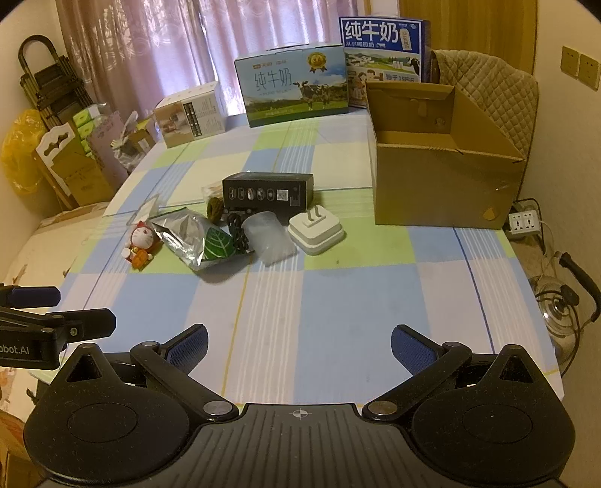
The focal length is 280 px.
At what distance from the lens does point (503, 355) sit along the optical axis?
0.226 feet

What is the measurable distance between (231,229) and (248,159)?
242 mm

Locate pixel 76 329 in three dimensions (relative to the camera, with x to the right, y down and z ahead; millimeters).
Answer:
(-133, 41, 125)

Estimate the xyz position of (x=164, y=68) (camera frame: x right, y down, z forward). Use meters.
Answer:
(-0.827, -1.182, 1.286)

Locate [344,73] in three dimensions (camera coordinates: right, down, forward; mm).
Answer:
(116, -479, 599)

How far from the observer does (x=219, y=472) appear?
0.04 meters

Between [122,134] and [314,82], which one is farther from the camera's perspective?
[122,134]

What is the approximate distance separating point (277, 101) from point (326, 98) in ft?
0.43

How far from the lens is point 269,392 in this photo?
0.877ft

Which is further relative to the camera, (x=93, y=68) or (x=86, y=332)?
(x=93, y=68)

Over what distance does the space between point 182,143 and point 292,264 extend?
0.58 meters

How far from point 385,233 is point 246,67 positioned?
53.8cm

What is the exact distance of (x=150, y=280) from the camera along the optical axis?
394 millimetres

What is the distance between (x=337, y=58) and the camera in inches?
22.36

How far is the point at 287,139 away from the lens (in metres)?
0.63

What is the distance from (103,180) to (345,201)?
4.042 feet

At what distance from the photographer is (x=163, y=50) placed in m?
1.19

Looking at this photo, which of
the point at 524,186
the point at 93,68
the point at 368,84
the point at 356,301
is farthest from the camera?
the point at 93,68

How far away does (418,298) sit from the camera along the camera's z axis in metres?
0.32

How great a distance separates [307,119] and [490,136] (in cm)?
47.9

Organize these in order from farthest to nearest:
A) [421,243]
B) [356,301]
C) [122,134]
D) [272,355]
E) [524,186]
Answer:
[122,134] > [524,186] > [421,243] > [356,301] > [272,355]

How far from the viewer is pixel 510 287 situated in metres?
0.30

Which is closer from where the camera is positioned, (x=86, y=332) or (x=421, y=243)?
(x=86, y=332)
